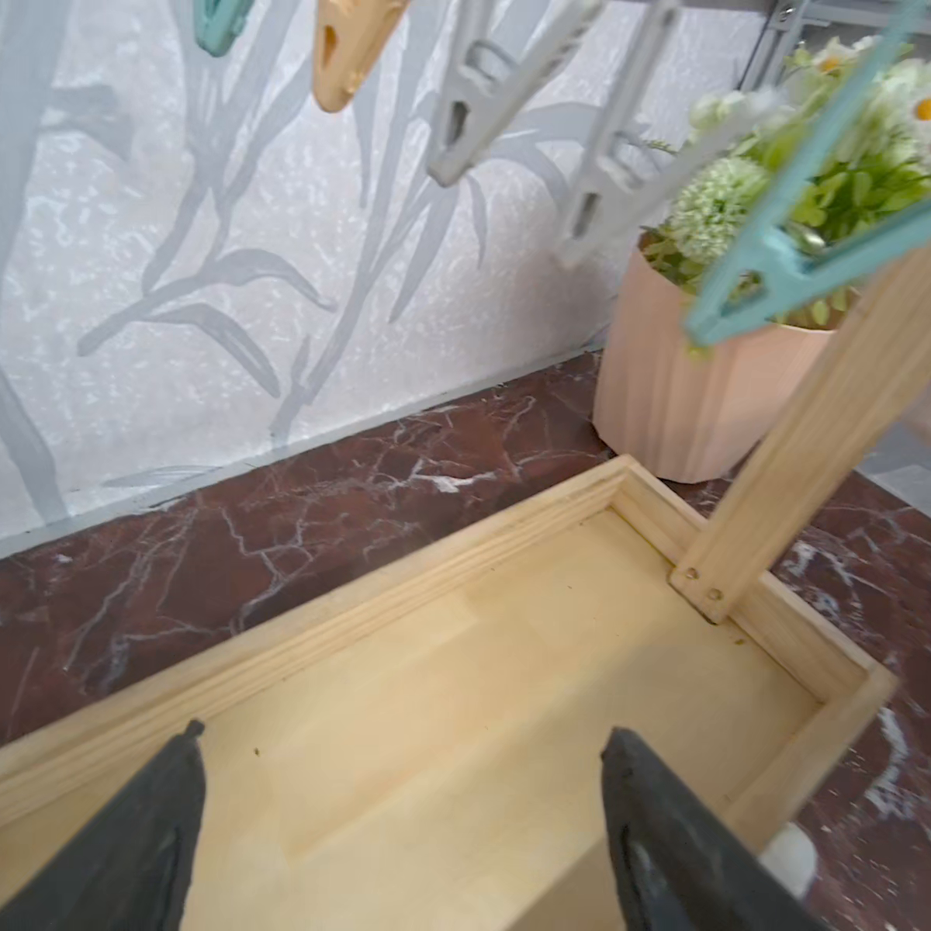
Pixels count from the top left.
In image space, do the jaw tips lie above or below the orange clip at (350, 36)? The jaw tips appear below the orange clip at (350, 36) in the frame.
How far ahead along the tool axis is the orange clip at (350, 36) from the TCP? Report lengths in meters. It's 0.136 meters.
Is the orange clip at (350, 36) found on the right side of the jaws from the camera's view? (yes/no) No.
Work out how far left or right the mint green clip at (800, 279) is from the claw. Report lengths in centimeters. I'd say 9.3 centimeters right.
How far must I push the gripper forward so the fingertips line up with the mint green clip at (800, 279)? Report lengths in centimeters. Something like 6.4 centimeters.
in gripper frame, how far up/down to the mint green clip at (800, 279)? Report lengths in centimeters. Move the gripper 6.9 centimeters up.
